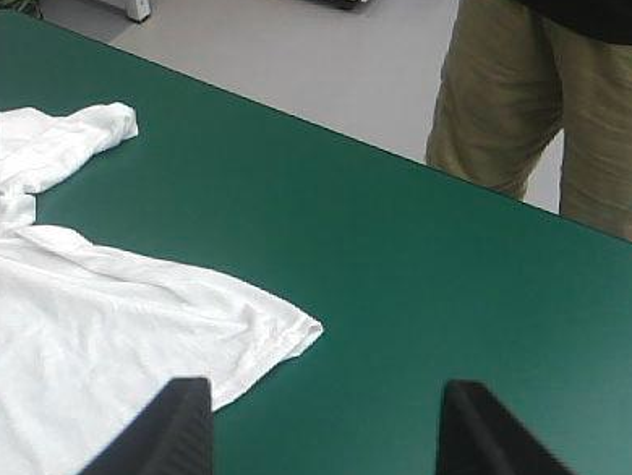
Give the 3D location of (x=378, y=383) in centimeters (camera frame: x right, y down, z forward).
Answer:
(4.8, 11.2, 61.5)

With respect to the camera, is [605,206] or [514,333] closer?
[514,333]

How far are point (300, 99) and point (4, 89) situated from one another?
4.404ft

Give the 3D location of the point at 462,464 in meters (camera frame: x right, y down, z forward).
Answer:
(0.019, 0.029, 0.104)

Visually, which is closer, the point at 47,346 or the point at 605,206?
the point at 47,346

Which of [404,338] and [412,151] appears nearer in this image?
[404,338]

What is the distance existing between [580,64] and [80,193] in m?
0.536

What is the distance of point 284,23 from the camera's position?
245.1 centimetres

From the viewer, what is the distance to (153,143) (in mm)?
825

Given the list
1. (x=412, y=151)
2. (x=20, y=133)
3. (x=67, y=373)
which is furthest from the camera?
(x=412, y=151)

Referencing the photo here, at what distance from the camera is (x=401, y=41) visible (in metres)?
2.355

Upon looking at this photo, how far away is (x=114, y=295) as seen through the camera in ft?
2.216

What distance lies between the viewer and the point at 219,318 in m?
0.658

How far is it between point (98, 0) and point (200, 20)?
0.370 meters

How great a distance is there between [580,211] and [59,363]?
2.137 ft

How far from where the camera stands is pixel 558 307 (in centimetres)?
66.1

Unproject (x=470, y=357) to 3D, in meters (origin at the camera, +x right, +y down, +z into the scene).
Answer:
(0.121, 0.094, 0.629)

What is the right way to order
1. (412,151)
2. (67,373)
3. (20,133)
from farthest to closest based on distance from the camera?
(412,151) > (20,133) > (67,373)

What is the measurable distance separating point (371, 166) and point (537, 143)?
0.394m

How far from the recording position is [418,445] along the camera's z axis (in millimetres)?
579

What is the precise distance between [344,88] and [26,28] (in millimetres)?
1310

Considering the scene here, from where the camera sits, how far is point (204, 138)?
2.719ft

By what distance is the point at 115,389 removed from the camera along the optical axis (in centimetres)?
61.8
